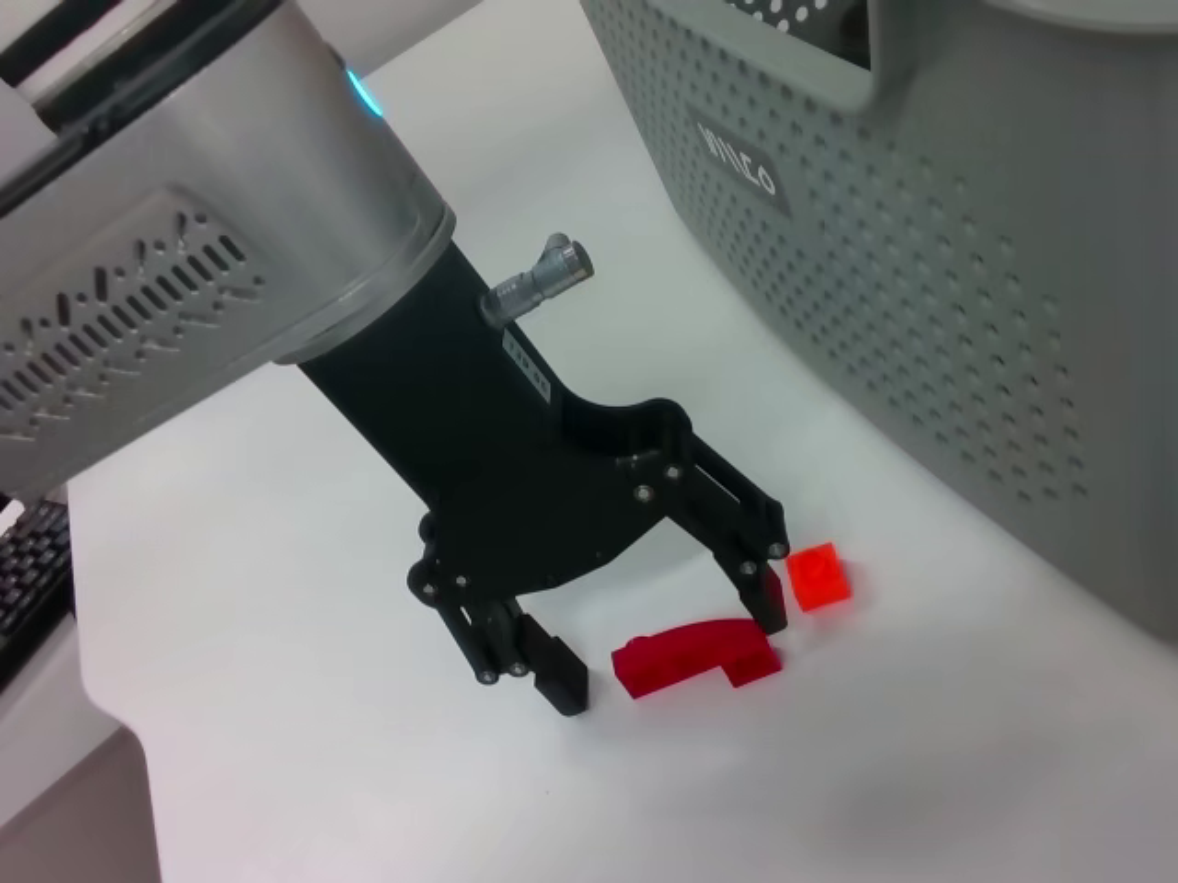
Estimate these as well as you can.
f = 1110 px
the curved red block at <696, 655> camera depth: 33 centimeters
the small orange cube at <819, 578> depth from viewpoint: 33 centimeters
